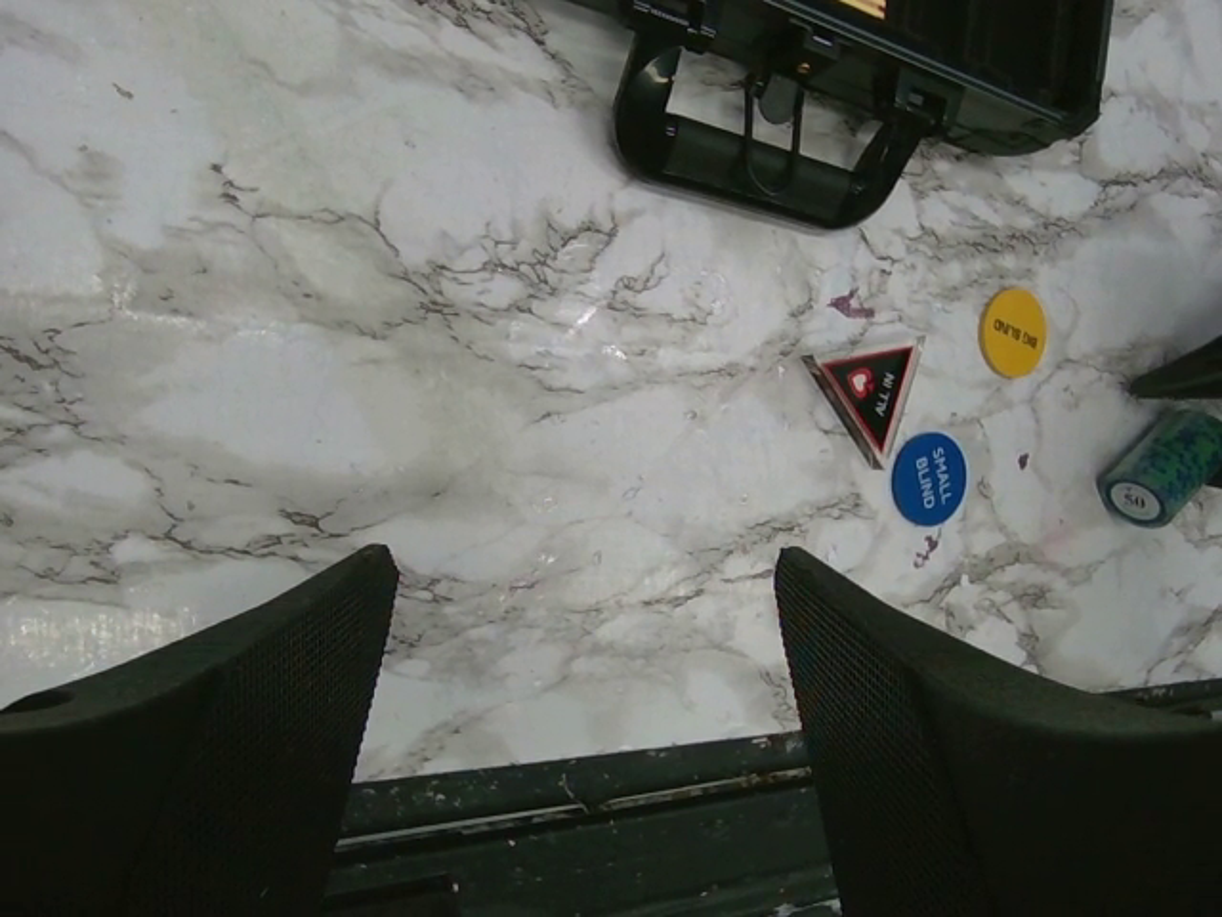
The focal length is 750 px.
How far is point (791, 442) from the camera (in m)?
0.354
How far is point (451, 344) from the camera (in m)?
0.287
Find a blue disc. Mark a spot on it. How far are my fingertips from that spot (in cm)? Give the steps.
Where the fingertips would meet: at (583, 562), depth ~ 14.9 cm
Blue disc: at (930, 467), depth ~ 38.8 cm
Forward = object depth - fingertip depth = 38.8 - 14.9 = 23.9 cm
Right of the fingertips ~ 17.0 cm
Down from the fingertips ~ -1.9 cm
Total distance = sqrt(forward**2 + right**2 + down**2) = sqrt(23.9**2 + 17.0**2 + (-1.9)**2) = 29.4 cm
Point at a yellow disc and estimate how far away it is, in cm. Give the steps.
Location: (1012, 325)
Opposite edges: (1012, 289), (1012, 377)
Span in the image = 377 - 289 = 88 px
True span ~ 4.7 cm
Depth = focal length * true span / span in the image = 750 * 4.7 / 88 = 40.1 cm
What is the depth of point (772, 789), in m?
0.366
